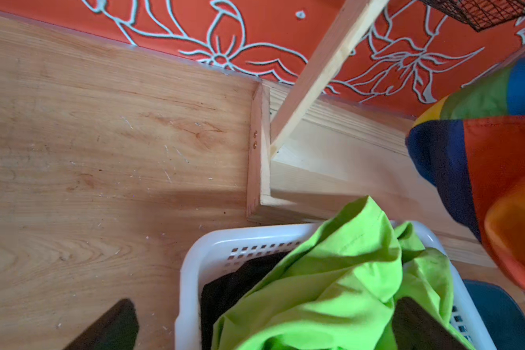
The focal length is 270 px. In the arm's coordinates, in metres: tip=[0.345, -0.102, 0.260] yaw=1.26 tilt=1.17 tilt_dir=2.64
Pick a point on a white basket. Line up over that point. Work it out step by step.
White basket: pixel (225, 248)
Going straight down, the gripper lands at: (188, 346)
Gap right in the image ≈ 0.024 m
Gap up in the image ≈ 0.074 m
Image right, in the arm's axes = (cos(yaw), sin(yaw)) = (cos(1.26), sin(1.26)) = (0.306, 0.952)
Image up, in the arm's axes = (-sin(yaw), cos(yaw)) = (-0.952, 0.306)
Move = gap right × image right + gap up × image up = 0.024 × (0.306, 0.952) + 0.074 × (-0.952, 0.306) = (-0.063, 0.045) m
Target = tip + move = (0.345, -0.102) + (-0.063, 0.045) = (0.282, -0.057) m
Length of the move = √((-0.063)² + 0.045²) = 0.077 m
Lined up already (within 0.02 m)? 0.077 ≥ 0.02, so no
